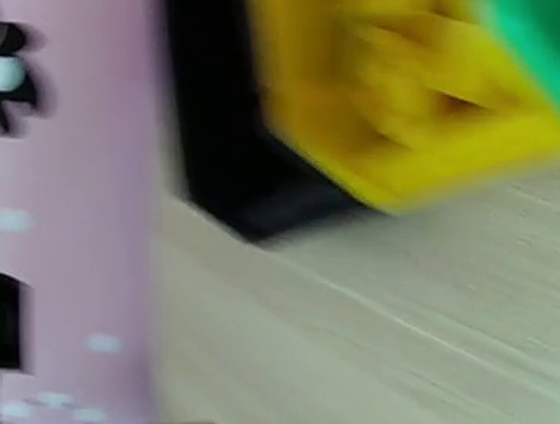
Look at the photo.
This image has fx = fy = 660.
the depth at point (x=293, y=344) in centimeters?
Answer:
45.0 cm
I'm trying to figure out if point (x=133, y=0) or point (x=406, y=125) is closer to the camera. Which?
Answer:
Point (x=406, y=125)
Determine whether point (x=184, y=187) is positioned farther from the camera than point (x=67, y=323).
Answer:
No
